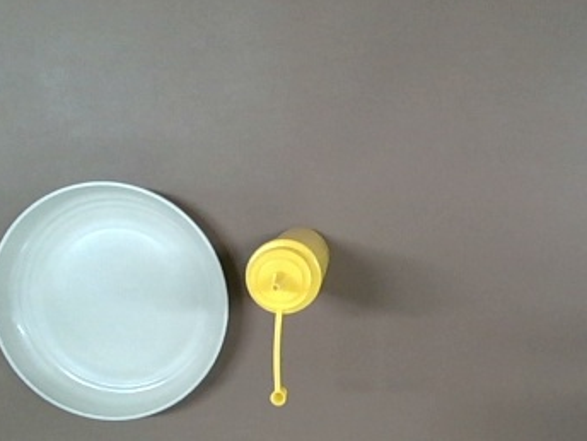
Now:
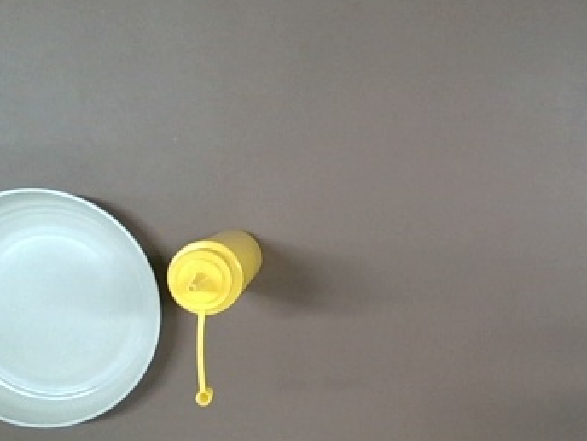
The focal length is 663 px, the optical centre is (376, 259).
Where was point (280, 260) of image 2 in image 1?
[347, 260]
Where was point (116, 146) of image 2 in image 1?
[188, 141]
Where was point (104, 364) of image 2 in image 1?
[170, 359]
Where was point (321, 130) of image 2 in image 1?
[393, 129]
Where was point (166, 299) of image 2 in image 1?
[235, 296]
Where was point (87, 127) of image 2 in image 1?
[160, 121]
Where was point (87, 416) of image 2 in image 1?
[153, 409]
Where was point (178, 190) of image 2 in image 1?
[248, 187]
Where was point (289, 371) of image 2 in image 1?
[353, 371]
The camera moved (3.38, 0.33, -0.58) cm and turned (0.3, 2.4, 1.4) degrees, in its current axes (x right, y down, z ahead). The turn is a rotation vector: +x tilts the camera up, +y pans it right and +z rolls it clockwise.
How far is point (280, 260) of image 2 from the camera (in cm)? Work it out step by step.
In image 1: (347, 260)
Lens distortion: small
With the camera's turn undone = (347, 260) rotated by (-0.3, -2.4, -1.4) degrees = (319, 265)
Shift in x = 319 - 280 = 39 px
Pixels from centre = 319 - 376 = -57 px
Depth = (focal length · move right - pixels from centre · move ahead) / shift = (663 · 3.38 - (-57) · (-0.58)) / 39 = (2240.94 - 33.06) / 39 = 2207.88 / 39 = 56.6 cm
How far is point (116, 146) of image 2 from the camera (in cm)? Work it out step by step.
In image 1: (188, 141)
Lens distortion: small
With the camera's turn undone = (188, 141) rotated by (-0.3, -2.4, -1.4) degrees = (155, 148)
Shift in x = 155 - 116 = 39 px
Pixels from centre = 155 - 376 = -221 px
Depth = (focal length · move right - pixels from centre · move ahead) / shift = (663 · 3.38 - (-221) · (-0.58)) / 39 = (2240.94 - 128.18) / 39 = 2112.76 / 39 = 54.2 cm
